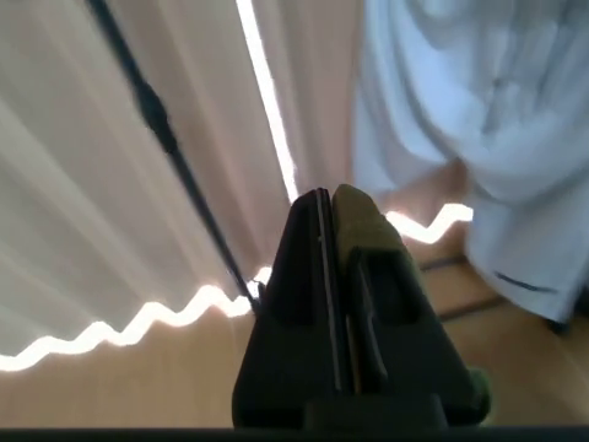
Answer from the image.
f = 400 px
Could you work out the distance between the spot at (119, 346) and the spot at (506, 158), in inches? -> Straight line: 45.4 inches.
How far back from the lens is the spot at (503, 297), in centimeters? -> Depth: 105.3 centimeters.
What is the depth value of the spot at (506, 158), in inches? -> Depth: 27.2 inches.
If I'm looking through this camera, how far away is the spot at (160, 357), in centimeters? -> Roughly 118.0 centimeters from the viewpoint.
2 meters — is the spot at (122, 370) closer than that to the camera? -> yes
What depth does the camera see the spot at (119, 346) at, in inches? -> Looks like 48.0 inches.
